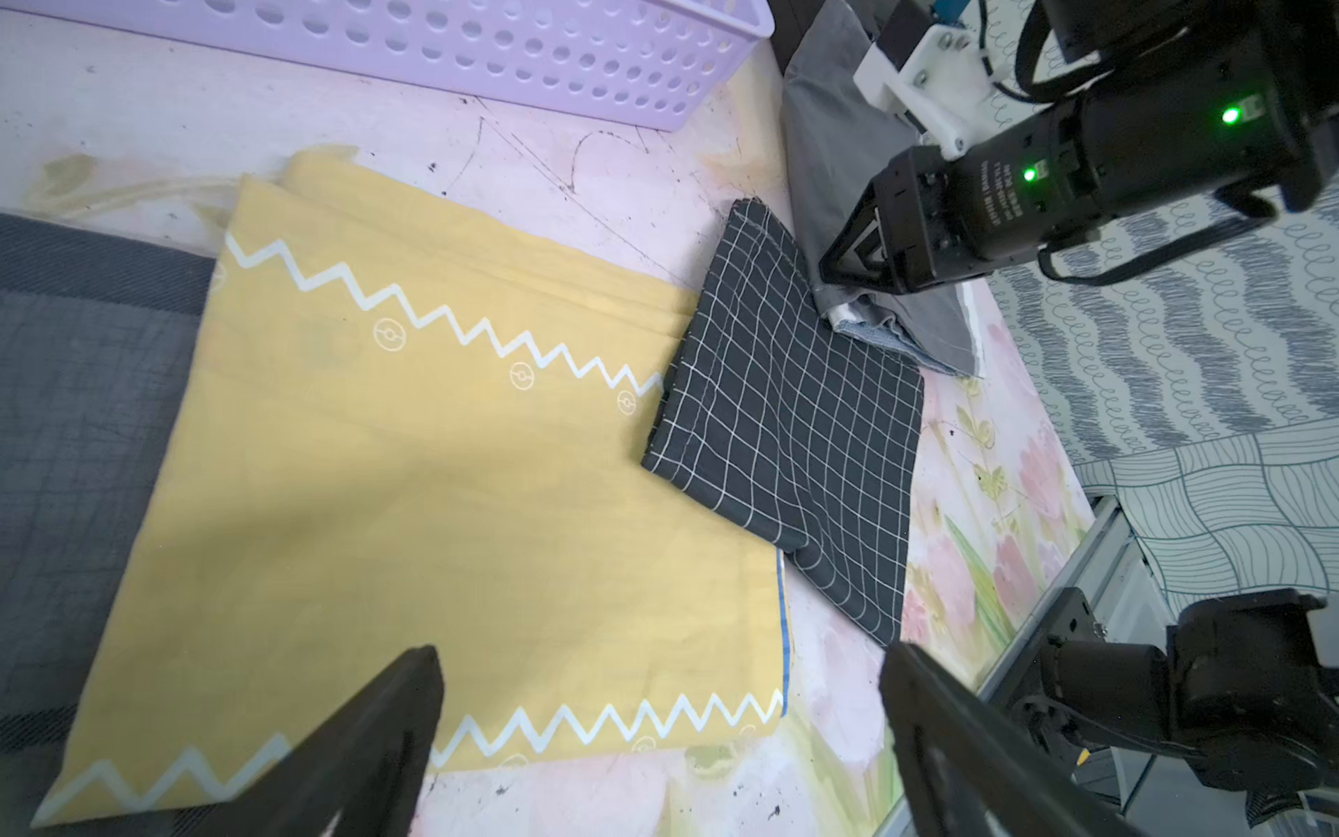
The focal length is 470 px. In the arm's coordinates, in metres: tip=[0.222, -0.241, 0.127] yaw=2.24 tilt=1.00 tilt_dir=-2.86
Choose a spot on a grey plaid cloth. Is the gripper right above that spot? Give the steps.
Grey plaid cloth: pixel (788, 423)
Where the gripper would land: (531, 658)
Error right in the image ≈ 0.137 m
Error up in the image ≈ 0.112 m
Image right, in the arm's axes = (cos(yaw), sin(yaw)) = (cos(2.24), sin(2.24)) = (-0.620, 0.784)
Image up, in the arm's axes = (-sin(yaw), cos(yaw)) = (-0.784, -0.620)
Move = error right * image right + error up * image up = 0.137 * (-0.620, 0.784) + 0.112 * (-0.784, -0.620) = (-0.173, 0.038) m
Target = tip + move = (0.222, -0.241) + (-0.173, 0.038) = (0.049, -0.203) m
Distance to move = sqrt((-0.173)^2 + 0.038^2) = 0.177 m
Lined up (within 0.02 m)? 0.177 >= 0.02, so no
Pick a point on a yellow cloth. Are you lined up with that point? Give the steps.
Yellow cloth: pixel (406, 489)
Where the gripper would land: (531, 658)
Error right in the image ≈ -0.051 m
Error up in the image ≈ 0.052 m
Image right, in the arm's axes = (cos(yaw), sin(yaw)) = (cos(2.24), sin(2.24)) = (-0.620, 0.784)
Image up, in the arm's axes = (-sin(yaw), cos(yaw)) = (-0.784, -0.620)
Move = error right * image right + error up * image up = -0.051 * (-0.620, 0.784) + 0.052 * (-0.784, -0.620) = (-0.009, -0.072) m
Target = tip + move = (0.222, -0.241) + (-0.009, -0.072) = (0.213, -0.313) m
Distance to move = sqrt((-0.009)^2 + (-0.072)^2) = 0.073 m
Lined up (within 0.02 m)? 0.073 >= 0.02, so no
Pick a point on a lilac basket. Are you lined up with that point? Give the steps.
Lilac basket: pixel (630, 62)
Where the gripper would land: (531, 658)
Error right in the image ≈ 0.012 m
Error up in the image ≈ 0.272 m
Image right, in the arm's axes = (cos(yaw), sin(yaw)) = (cos(2.24), sin(2.24)) = (-0.620, 0.784)
Image up, in the arm's axes = (-sin(yaw), cos(yaw)) = (-0.784, -0.620)
Move = error right * image right + error up * image up = 0.012 * (-0.620, 0.784) + 0.272 * (-0.784, -0.620) = (-0.221, -0.159) m
Target = tip + move = (0.222, -0.241) + (-0.221, -0.159) = (0.001, -0.400) m
Distance to move = sqrt((-0.221)^2 + (-0.159)^2) = 0.272 m
Lined up (within 0.02 m)? 0.272 >= 0.02, so no
